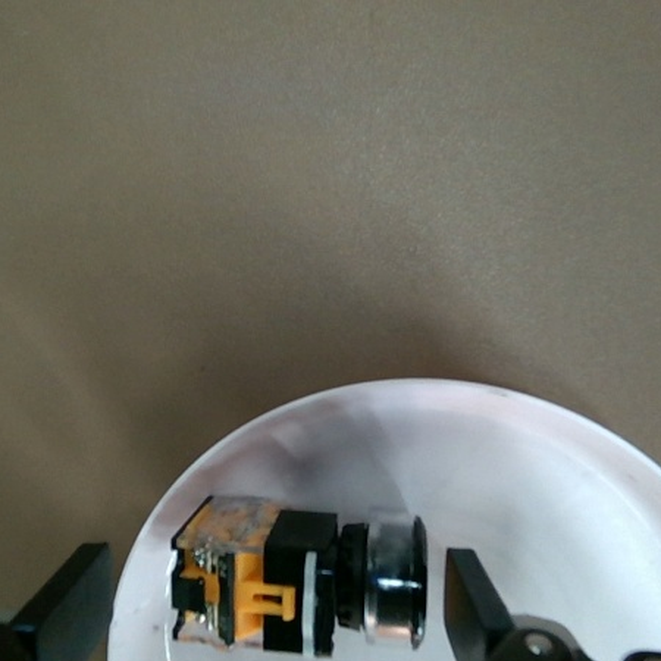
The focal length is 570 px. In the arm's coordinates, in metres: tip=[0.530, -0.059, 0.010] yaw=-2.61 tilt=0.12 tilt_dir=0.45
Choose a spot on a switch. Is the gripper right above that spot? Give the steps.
Switch: at (287, 597)
Where the gripper would land: (283, 561)
Error right in the image ≈ 0.005 m
Error up in the image ≈ 0.002 m
Image right, in the arm's axes = (cos(yaw), sin(yaw)) = (cos(-2.61), sin(-2.61)) = (-0.862, -0.507)
Image up, in the arm's axes = (-sin(yaw), cos(yaw)) = (0.507, -0.862)
Move = error right × image right + error up × image up = 0.005 × (-0.862, -0.507) + 0.002 × (0.507, -0.862) = (-0.003, -0.004) m
New position = tip + move = (0.530, -0.059) + (-0.003, -0.004) = (0.527, -0.063) m
Distance to move = √((-0.003)² + (-0.004)²) = 0.005 m
Lined up (within 0.02 m)? 0.005 < 0.02, so yes
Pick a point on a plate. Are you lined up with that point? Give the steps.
Plate: at (551, 486)
Where the gripper would land: (283, 561)
Error right in the image ≈ 0.076 m
Error up in the image ≈ 0.021 m
Image right, in the arm's axes = (cos(yaw), sin(yaw)) = (cos(-2.61), sin(-2.61)) = (-0.862, -0.507)
Image up, in the arm's axes = (-sin(yaw), cos(yaw)) = (0.507, -0.862)
Move = error right × image right + error up × image up = 0.076 × (-0.862, -0.507) + 0.021 × (0.507, -0.862) = (-0.055, -0.057) m
New position = tip + move = (0.530, -0.059) + (-0.055, -0.057) = (0.475, -0.116) m
Distance to move = √((-0.055)² + (-0.057)²) = 0.079 m
Lined up (within 0.02 m)? 0.079 ≥ 0.02, so no
